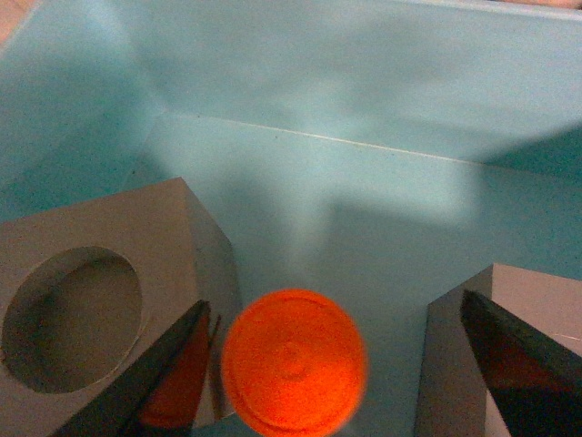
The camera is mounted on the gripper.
How far back from the lens is the cylinder (centimetres)? (Use 'NOT_FOUND' if it's out of view.)

11.0

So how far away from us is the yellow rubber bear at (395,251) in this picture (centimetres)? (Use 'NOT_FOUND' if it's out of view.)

NOT_FOUND

Work out how far the spot at (150,252) is from the camera's viewpoint. (in centimetres)

13.3

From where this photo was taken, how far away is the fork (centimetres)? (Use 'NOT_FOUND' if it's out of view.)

NOT_FOUND

Does this frame include the recessed cube?

yes

Guess how far the spot at (505,273) is from the lens. (in centimetres)

12.7

